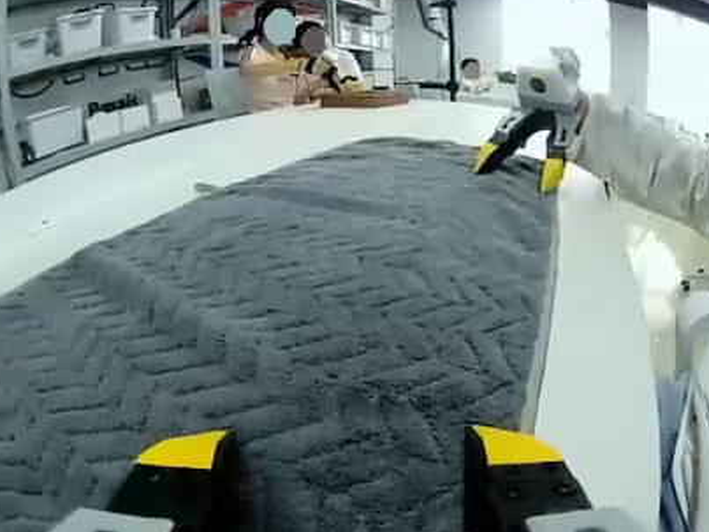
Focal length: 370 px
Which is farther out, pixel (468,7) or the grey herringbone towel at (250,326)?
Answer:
pixel (468,7)
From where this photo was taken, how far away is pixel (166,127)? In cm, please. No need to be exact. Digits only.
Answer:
220
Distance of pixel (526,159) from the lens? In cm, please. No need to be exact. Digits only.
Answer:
52
